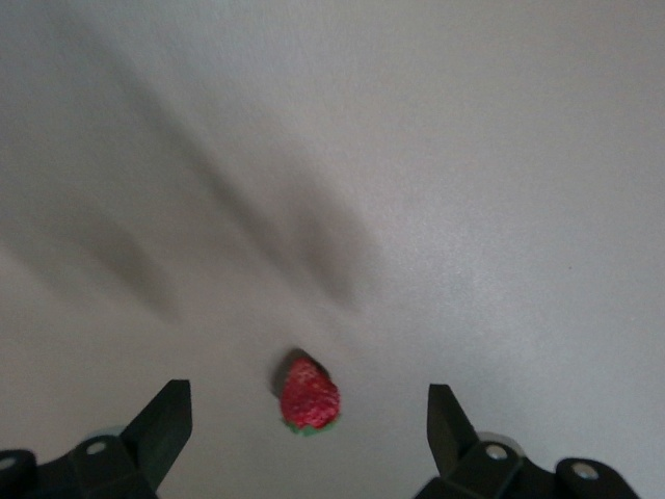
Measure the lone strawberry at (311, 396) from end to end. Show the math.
True size ≈ 3.1 cm
Edge pixels: (301, 430), (321, 368)
Size in pixels = √((321 − 301)² + (430 − 368)²) = 65 px
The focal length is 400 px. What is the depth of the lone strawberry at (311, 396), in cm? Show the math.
Distance = focal length × true size / size in pixels = 400 × 3.1 / 65 = 19.1 cm
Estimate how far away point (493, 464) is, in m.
0.100
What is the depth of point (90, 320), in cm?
19.3
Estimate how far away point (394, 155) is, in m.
0.184
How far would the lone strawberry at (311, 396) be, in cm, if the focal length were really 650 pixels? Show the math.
Distance = focal length × true size / size in pixels = 650 × 3.1 / 65 = 31.0 cm
